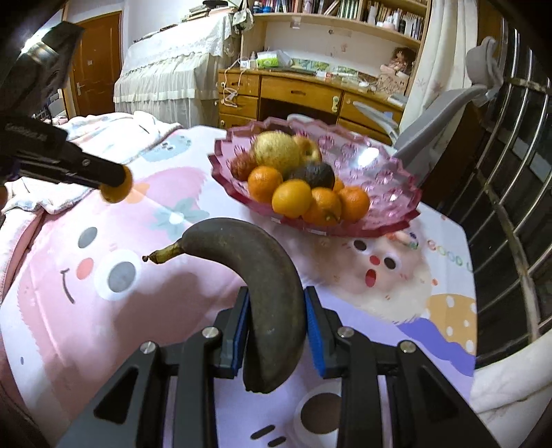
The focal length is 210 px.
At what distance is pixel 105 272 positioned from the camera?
0.185 m

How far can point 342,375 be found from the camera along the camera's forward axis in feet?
0.211

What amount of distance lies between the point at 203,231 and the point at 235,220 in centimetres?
2.5

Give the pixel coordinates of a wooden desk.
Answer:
[304,93]

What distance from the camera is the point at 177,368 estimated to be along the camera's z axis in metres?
0.062

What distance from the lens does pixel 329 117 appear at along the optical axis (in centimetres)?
113.2

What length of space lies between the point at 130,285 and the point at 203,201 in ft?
0.481

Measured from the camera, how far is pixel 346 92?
33.08 inches

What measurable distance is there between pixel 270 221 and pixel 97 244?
0.241 meters

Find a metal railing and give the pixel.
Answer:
(511, 207)

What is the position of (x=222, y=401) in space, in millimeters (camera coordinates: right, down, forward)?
(-44, 132, 127)

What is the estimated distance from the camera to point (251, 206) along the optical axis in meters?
0.175

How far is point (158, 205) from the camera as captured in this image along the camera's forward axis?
26.2 cm

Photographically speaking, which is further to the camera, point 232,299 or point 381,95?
point 381,95

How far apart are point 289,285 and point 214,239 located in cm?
6.0

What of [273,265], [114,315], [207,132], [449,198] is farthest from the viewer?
[449,198]

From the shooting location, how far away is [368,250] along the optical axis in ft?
0.796

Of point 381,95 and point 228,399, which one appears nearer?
point 228,399

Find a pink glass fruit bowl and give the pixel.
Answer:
(386,179)

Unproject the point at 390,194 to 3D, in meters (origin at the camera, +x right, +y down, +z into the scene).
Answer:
(0.155, -0.059, 0.257)
